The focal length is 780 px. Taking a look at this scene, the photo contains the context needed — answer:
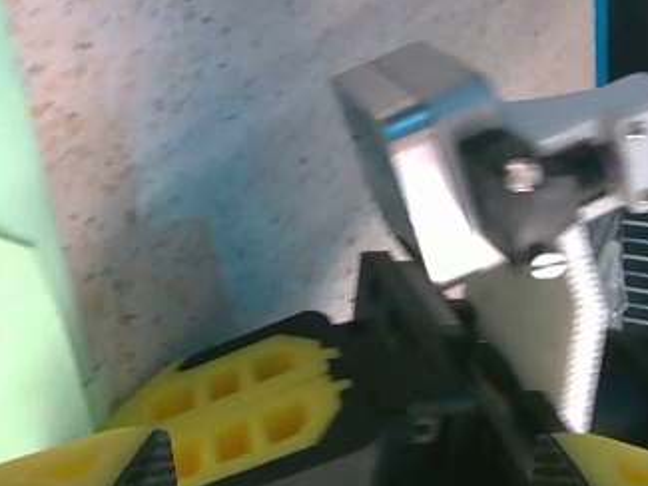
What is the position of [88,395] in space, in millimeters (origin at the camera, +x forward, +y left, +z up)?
(179, 53, -34)

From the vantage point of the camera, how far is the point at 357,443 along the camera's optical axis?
0.15 metres

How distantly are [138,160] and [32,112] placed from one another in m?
0.03

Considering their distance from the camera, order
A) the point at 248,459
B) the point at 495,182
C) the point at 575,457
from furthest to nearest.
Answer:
the point at 248,459 > the point at 495,182 > the point at 575,457

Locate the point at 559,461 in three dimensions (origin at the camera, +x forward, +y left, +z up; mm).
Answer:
(84, -25, -23)

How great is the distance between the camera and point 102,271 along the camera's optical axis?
6.93 inches

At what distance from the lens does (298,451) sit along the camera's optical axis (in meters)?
0.15

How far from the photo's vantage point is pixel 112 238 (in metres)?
0.18

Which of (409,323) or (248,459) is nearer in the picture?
(248,459)

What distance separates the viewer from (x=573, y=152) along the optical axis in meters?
0.14

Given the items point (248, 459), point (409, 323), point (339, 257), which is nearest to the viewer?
point (248, 459)

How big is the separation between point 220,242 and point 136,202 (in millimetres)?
34

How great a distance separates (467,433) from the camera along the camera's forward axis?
6.38 inches

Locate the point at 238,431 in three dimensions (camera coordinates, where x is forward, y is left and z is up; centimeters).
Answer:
(16.7, 1.8, -3.9)

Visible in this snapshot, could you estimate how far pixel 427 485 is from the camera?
167 mm

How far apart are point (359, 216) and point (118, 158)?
0.383 ft

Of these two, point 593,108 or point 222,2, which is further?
point 222,2

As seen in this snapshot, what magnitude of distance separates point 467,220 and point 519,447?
1.87 inches

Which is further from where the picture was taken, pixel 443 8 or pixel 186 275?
pixel 443 8

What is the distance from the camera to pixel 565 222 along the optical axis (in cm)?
14.0

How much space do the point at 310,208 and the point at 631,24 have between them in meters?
0.44

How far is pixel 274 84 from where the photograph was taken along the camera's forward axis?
0.722 ft
